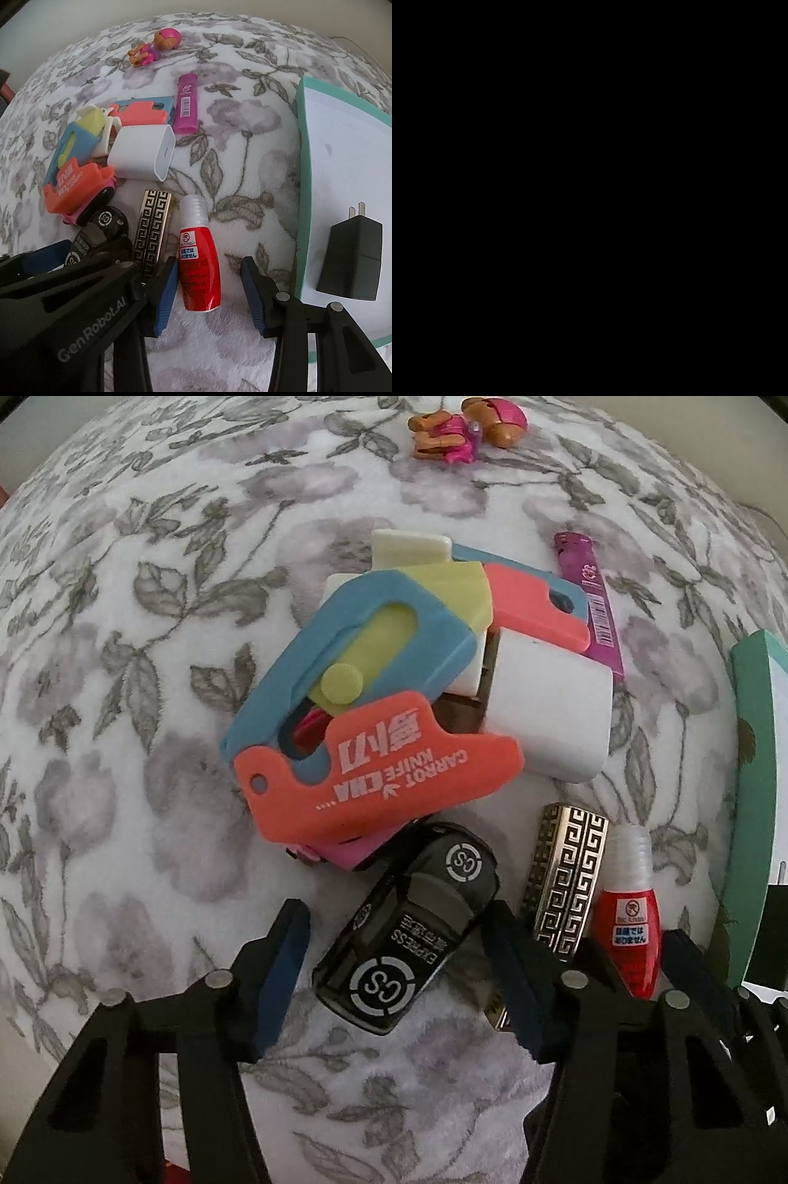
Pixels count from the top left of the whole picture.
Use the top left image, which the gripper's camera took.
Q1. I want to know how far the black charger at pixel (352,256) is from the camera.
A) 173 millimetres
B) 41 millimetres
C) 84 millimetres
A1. C

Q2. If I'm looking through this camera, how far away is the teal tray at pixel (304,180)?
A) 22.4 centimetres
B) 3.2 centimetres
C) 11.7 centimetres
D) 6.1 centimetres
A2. C

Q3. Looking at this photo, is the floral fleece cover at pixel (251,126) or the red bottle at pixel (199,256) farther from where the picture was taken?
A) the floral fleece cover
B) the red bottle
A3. A

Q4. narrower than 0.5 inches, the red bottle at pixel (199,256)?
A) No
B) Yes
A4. A

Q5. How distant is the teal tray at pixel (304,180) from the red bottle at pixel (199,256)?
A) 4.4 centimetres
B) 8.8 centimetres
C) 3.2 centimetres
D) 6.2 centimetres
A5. B

